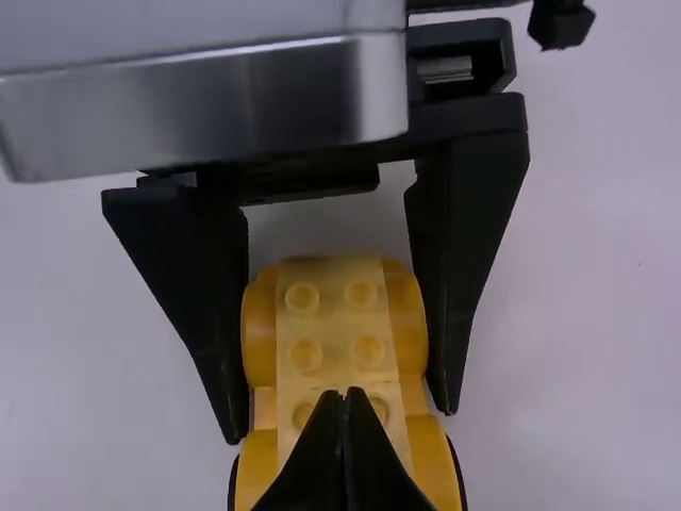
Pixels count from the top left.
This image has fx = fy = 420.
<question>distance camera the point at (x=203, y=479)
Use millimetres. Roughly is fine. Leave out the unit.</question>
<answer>131</answer>
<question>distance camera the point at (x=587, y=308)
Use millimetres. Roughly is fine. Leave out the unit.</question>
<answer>155</answer>
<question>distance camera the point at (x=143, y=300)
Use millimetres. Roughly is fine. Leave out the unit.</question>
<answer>162</answer>
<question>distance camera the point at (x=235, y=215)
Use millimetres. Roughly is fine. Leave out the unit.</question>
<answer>127</answer>
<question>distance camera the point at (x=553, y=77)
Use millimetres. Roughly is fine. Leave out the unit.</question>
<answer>218</answer>
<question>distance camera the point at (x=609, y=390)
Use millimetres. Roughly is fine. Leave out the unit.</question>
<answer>141</answer>
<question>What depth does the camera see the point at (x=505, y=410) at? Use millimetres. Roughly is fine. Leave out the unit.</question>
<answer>139</answer>
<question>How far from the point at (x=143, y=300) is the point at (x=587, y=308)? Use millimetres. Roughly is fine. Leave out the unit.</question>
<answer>170</answer>
